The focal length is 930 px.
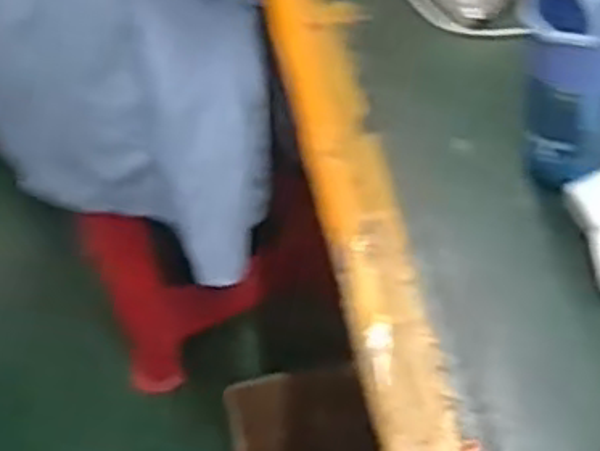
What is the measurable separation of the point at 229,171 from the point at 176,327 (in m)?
0.442

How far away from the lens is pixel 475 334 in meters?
0.632

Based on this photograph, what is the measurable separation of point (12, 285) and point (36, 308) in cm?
6.6

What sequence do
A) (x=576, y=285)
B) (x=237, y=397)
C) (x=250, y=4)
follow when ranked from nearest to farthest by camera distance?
(x=576, y=285), (x=250, y=4), (x=237, y=397)

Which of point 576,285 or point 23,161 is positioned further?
point 23,161

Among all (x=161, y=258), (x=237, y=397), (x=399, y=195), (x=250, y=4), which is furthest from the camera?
(x=161, y=258)

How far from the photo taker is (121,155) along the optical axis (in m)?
1.063

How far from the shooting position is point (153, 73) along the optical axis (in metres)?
0.969

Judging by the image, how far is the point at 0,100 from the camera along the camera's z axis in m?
1.109

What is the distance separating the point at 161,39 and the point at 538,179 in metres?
0.458

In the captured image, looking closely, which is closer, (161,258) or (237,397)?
(237,397)

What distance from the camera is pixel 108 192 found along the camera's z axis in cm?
111.1

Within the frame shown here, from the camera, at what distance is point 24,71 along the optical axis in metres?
1.041

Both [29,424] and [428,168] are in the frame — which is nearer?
[428,168]

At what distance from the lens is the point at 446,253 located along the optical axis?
0.664 m

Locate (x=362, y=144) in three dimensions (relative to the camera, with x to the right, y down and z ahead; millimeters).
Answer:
(49, -62, 712)

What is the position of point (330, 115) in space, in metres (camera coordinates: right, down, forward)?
(0.025, -0.089, 0.751)

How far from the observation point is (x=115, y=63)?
98.2 cm

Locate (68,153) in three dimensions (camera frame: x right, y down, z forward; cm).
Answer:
(-26.2, -8.2, 109.8)

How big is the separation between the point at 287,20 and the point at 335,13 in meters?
0.045

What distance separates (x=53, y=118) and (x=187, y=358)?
497 millimetres

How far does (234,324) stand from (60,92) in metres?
0.526

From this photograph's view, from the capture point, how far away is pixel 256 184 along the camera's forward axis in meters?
1.042
